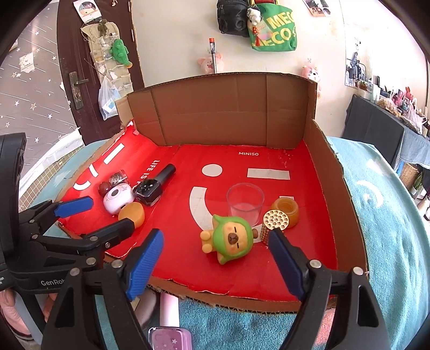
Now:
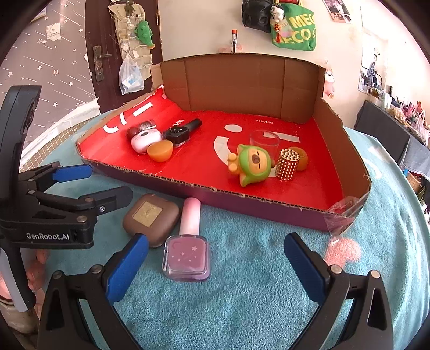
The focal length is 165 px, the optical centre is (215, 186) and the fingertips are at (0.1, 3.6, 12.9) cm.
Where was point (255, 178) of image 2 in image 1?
[234, 257]
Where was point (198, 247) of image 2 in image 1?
[178, 340]
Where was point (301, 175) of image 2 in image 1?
[291, 233]
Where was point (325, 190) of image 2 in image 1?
[317, 247]
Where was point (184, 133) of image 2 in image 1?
[155, 189]
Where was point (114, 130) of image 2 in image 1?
[86, 185]
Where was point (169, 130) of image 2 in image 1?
[140, 185]
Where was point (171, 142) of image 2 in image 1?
[141, 205]
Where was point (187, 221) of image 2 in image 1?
[165, 313]
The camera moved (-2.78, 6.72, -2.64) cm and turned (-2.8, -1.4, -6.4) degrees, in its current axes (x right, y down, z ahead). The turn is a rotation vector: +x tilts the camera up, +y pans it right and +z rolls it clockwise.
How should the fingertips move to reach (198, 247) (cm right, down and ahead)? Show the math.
Match in image 1: (178, 340)
Lens distortion: too large to triangulate
Depth by eye ≈ 11.8 cm
Right of the camera ≈ -1.3 cm
Down from the camera ≈ 4.5 cm
From the fingertips = (right, down, depth) - fingertips = (-1.3, 4.5, 11.8) - (0.1, 3.6, 12.9) = (-1.4, 0.9, -1.1) cm
Between the fingers? yes
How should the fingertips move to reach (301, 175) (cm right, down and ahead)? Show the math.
Match in image 1: (291, 233)
Lens distortion: too large to triangulate
Depth by eye ≈ 18.9 cm
Right of the camera ≈ 10.9 cm
Down from the camera ≈ -1.5 cm
From the fingertips = (right, down, depth) - fingertips = (10.9, -1.5, 18.9) - (0.1, 3.6, 12.9) = (10.8, -5.1, 6.0) cm
Between the fingers? no
